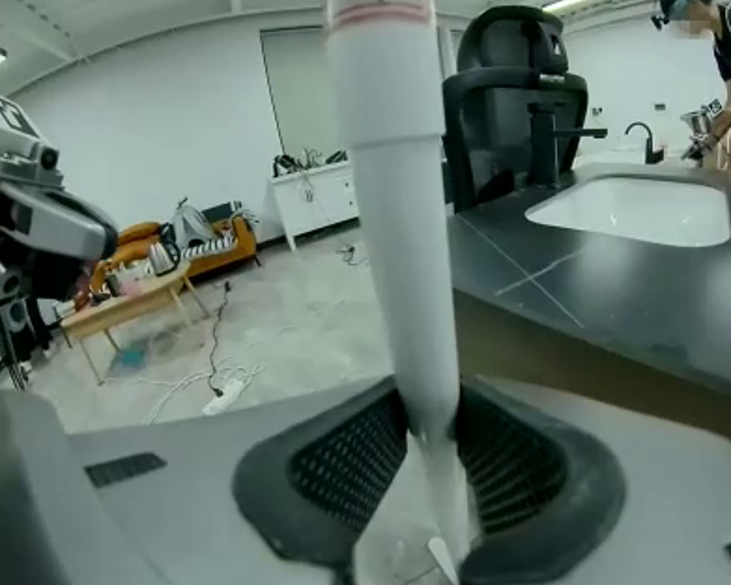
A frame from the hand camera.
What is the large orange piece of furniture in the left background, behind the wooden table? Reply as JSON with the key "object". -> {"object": "sofa"}
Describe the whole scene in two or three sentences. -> A gripper with dark, ridged pads holds a tall white tapered object upright in front of the camera. To the right is a dark countertop with pale lines and a basin, with a black chair behind it and part of a person at the upper right edge. In the background are a light wooden table, a cluttered seating area, a white cabinet and cables on a pale floor.
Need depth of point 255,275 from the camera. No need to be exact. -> 9 ft.
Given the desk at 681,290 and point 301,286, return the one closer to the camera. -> The desk at 681,290.
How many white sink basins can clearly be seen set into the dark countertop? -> One
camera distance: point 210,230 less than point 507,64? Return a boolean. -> False
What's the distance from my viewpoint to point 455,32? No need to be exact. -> 9 ft.
